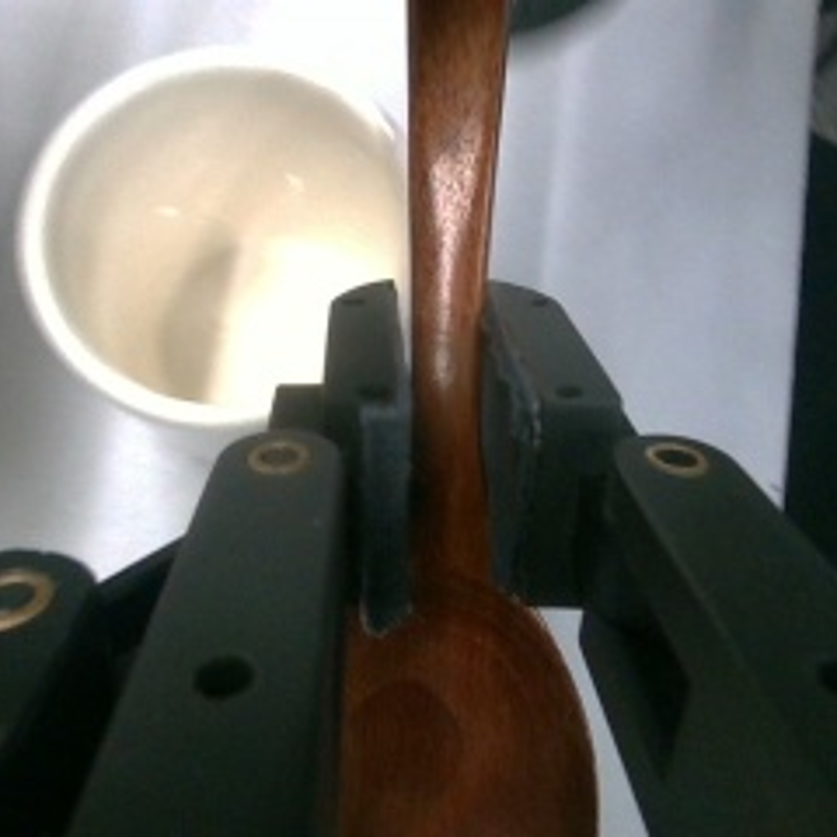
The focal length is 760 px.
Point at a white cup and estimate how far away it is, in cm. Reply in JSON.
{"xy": [204, 245], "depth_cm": 15.9}
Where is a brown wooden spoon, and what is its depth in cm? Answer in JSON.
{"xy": [455, 263], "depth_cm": 9.7}
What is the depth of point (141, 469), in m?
0.18
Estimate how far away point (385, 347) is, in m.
0.10
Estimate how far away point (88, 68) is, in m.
0.20
